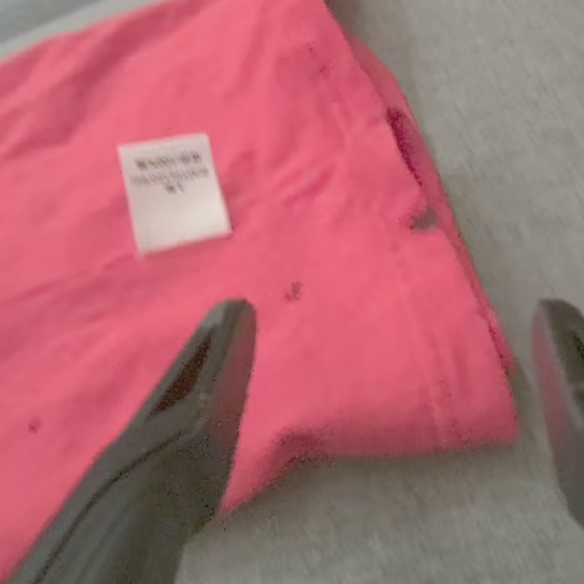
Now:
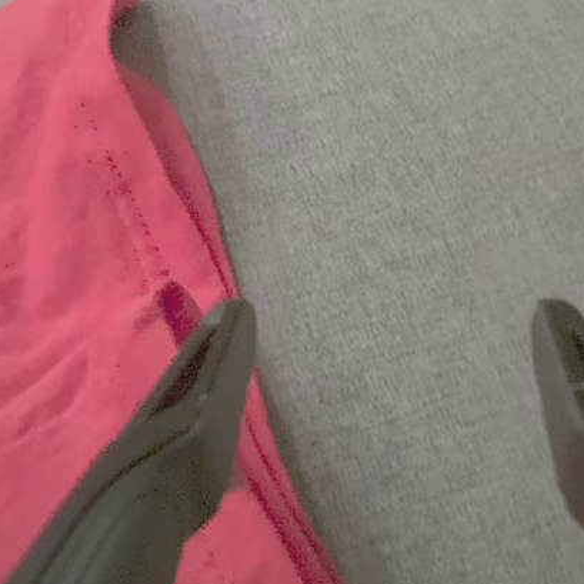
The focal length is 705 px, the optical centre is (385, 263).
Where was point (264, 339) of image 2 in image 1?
hidden
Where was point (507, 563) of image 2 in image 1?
out of view
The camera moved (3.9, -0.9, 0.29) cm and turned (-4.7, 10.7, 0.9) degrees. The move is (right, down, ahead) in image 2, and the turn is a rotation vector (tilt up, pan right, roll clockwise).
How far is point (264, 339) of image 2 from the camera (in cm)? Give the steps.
Same point in image 1: hidden, so can't triangulate
Depth by eye ≈ 16.3 cm
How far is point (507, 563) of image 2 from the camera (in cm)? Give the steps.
Same point in image 1: out of view, so can't triangulate
Depth by eye ≈ 13.5 cm
